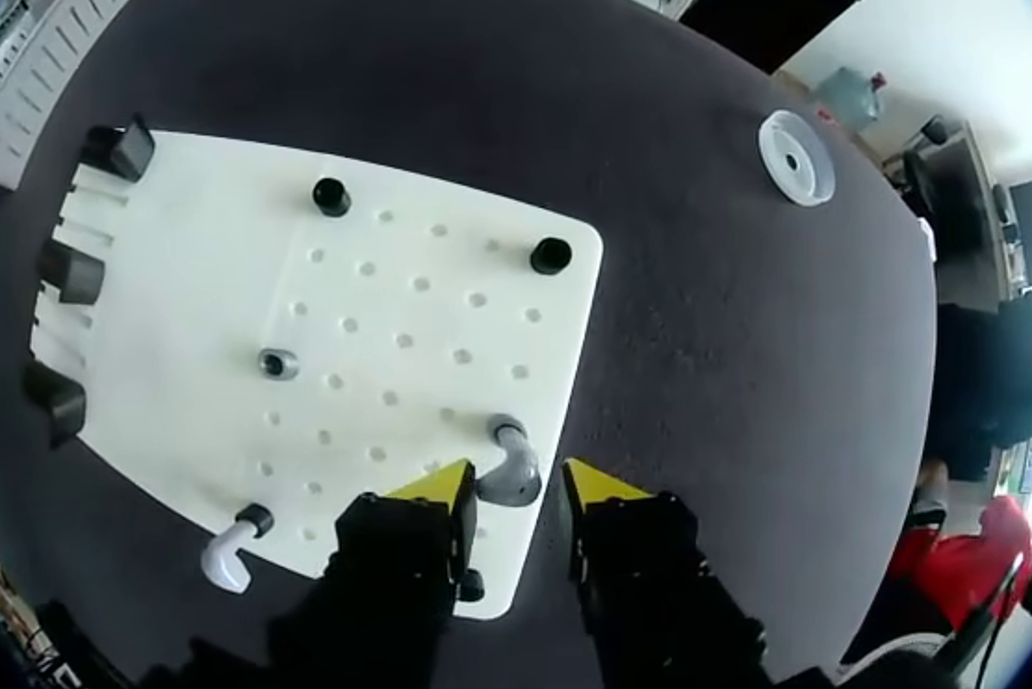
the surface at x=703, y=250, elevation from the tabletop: 0 mm
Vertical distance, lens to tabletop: 139 mm
